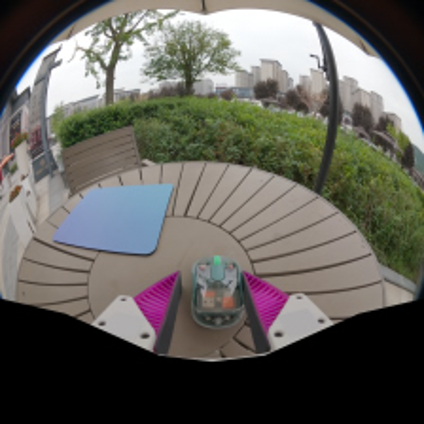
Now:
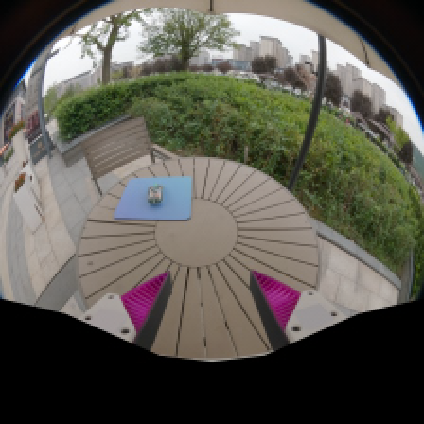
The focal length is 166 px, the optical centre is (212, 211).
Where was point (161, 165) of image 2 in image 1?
[137, 172]
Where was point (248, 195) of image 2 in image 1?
[270, 211]
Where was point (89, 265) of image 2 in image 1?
[22, 296]
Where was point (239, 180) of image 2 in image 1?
[251, 189]
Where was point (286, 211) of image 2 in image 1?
[333, 232]
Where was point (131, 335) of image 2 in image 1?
on the gripper
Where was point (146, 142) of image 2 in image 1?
[135, 156]
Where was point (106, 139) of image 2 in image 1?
[89, 149]
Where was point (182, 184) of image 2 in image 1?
[157, 195]
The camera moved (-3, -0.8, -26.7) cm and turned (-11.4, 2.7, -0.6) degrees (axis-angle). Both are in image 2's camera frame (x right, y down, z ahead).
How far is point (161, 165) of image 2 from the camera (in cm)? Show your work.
Match in image 1: (137, 172)
Lens distortion: too large to triangulate
Depth by eye ≈ 69.4 cm
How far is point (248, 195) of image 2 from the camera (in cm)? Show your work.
Match in image 1: (270, 211)
Lens distortion: small
With the camera's turn undone = (270, 211) rotated by (11.4, -2.7, 0.6) degrees = (263, 178)
Disparity in y = 178 − 195 = -17 px
Pixels from centre = 178 − 211 = -33 px
Depth = (focal length × move down − pixels from centre × move ahead) ÷ disparity = (166 × (-0.8) − (-33) × (-26.7)) ÷ (-17) = (-132.8 − 881.1) ÷ (-17) = -1013.9 ÷ (-17) = 59.6 cm
